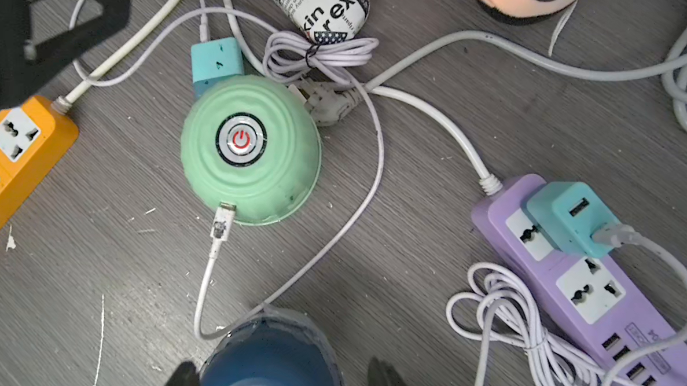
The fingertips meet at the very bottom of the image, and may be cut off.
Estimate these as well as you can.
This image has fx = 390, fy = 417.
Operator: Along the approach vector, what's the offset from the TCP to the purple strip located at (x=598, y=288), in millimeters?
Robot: 139 millimeters.
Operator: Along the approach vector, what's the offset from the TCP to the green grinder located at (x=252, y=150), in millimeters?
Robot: 131 millimeters.
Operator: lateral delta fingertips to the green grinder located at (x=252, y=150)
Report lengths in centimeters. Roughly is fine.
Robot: Left 2 centimeters.
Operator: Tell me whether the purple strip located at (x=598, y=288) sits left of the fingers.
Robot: No.
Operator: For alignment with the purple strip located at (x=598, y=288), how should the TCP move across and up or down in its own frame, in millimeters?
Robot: Right 209 millimeters, then down 104 millimeters.
